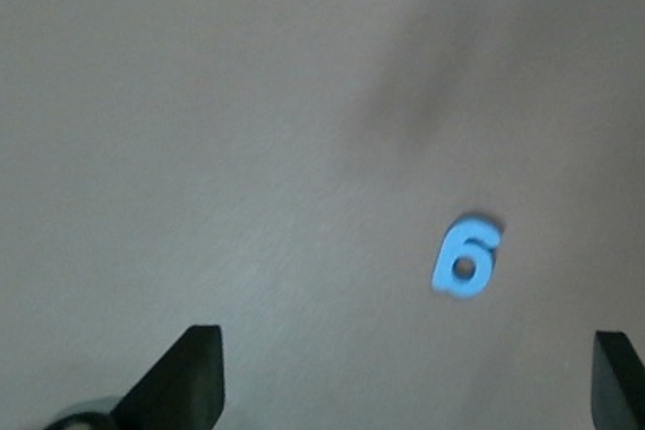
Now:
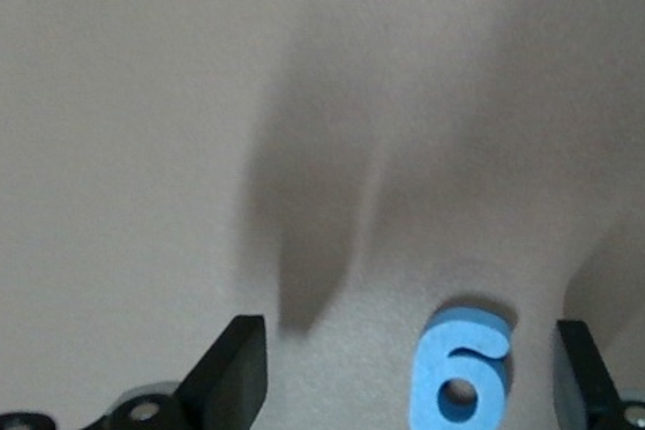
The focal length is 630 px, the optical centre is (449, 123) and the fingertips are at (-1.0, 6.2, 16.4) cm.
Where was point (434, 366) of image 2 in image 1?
[454, 248]
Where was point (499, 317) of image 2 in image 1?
[496, 226]
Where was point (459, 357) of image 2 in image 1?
[469, 244]
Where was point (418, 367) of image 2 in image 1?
[444, 248]
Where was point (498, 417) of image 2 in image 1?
[486, 282]
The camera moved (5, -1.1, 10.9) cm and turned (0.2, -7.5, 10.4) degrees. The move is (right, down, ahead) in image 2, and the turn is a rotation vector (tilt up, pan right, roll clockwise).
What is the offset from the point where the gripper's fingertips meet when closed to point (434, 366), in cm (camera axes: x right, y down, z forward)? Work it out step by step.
Match in image 1: (454, 248)
Lens distortion: small
Corrected for the turn = (454, 248) rotated by (-0.2, 7.5, -10.4) degrees = (560, 241)
Shift in x = 560 - 434 = 126 px
Pixels from centre = 560 - 449 = 111 px
Depth = (focal length × move right - pixels from centre × move ahead) / shift = (630 × 5 - 111 × 10.9) / 126 = (3150 - 1209.9) / 126 = 1940.1 / 126 = 15.4 cm
Right of the camera = (x - centre x) × depth / focal length = (434 - 449) × 15.4 / 630 = -0.4 cm
Down from the camera = (y - centre y) × depth / focal length = (366 - 123) × 15.4 / 630 = 5.9 cm
Offset = (right, down, depth) - fingertips = (-0.4, 5.9, 15.4) - (-1.0, 6.2, 16.4) = (0.6, -0.3, -1.0) cm
Would the fingertips close on that exact spot? yes
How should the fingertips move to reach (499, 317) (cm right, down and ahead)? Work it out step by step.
Match in image 1: (496, 226)
Lens distortion: small
Corrected for the turn = (496, 226) rotated by (-0.2, 7.5, -10.4) degrees = (598, 212)
Shift in y = 212 - 317 = -105 px
Pixels from centre = 212 - 123 = 89 px
Depth = (focal length × move down - pixels from centre × move ahead) / shift = (630 × (-1.1) - 89 × 10.9) / (-105) = (-693 - 970.1) / (-105) = -1663.1 / (-105) = 15.8 cm
Right of the camera = (x - centre x) × depth / focal length = (499 - 449) × 15.8 / 630 = 1.3 cm
Down from the camera = (y - centre y) × depth / focal length = (317 - 123) × 15.8 / 630 = 4.9 cm
Offset = (right, down, depth) - fingertips = (1.3, 4.9, 15.8) - (-1.0, 6.2, 16.4) = (2.3, -1.3, -0.6) cm
Would the fingertips close on that exact spot? maybe
